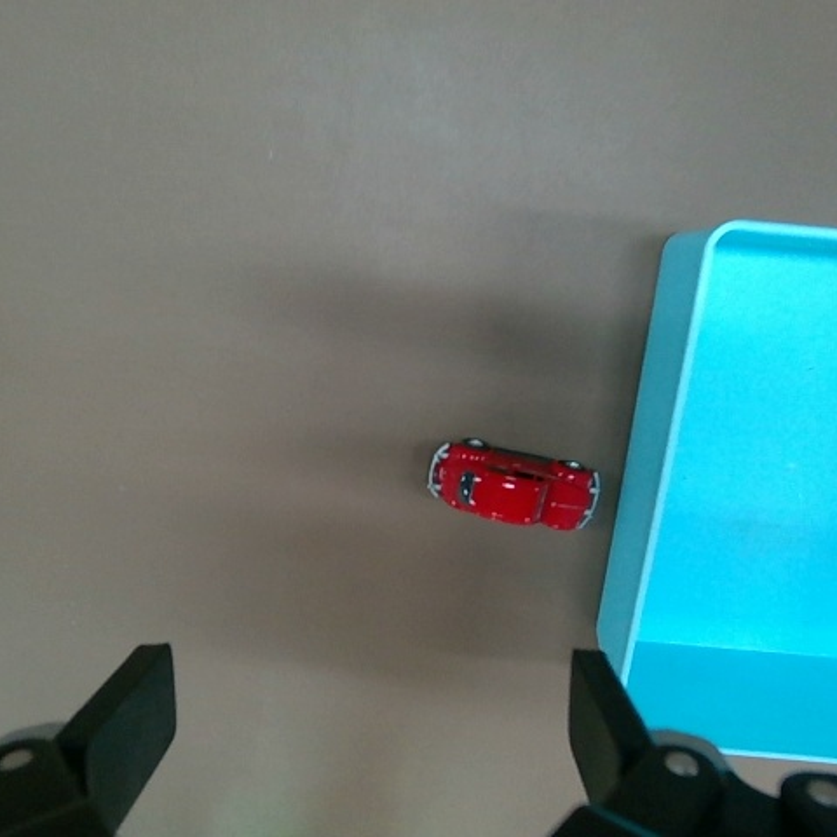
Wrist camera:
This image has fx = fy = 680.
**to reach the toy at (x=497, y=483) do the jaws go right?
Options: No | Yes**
Yes

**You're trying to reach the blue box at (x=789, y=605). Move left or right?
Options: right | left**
right

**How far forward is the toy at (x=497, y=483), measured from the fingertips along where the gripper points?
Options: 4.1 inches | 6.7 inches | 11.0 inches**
11.0 inches

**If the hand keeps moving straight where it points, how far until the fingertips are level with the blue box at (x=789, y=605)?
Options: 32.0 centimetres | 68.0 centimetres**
32.0 centimetres

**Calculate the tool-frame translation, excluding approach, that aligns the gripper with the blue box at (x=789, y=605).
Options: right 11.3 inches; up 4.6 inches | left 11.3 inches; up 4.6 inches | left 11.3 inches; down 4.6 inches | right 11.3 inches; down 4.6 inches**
right 11.3 inches; down 4.6 inches

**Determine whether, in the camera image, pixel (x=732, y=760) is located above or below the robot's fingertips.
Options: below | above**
below

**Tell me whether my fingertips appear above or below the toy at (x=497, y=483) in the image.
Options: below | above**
below

